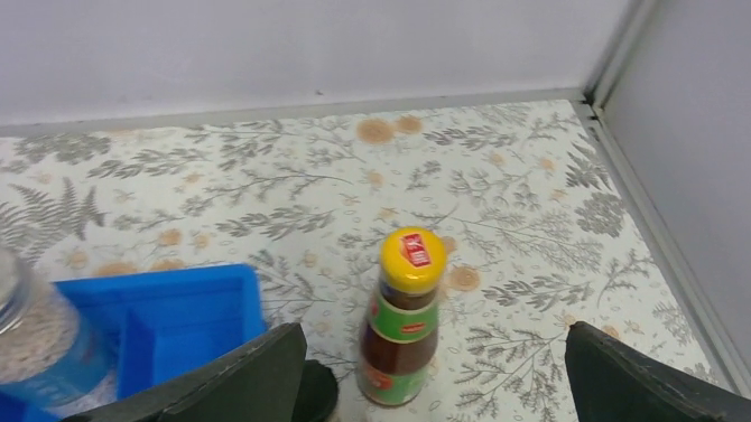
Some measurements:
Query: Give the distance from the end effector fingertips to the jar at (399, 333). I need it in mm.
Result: ~125 millimeters.
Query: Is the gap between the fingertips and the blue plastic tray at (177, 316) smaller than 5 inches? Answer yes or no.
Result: No.
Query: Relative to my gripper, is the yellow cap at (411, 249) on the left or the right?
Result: Left.
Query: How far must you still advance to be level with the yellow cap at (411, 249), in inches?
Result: ~3.1 inches.
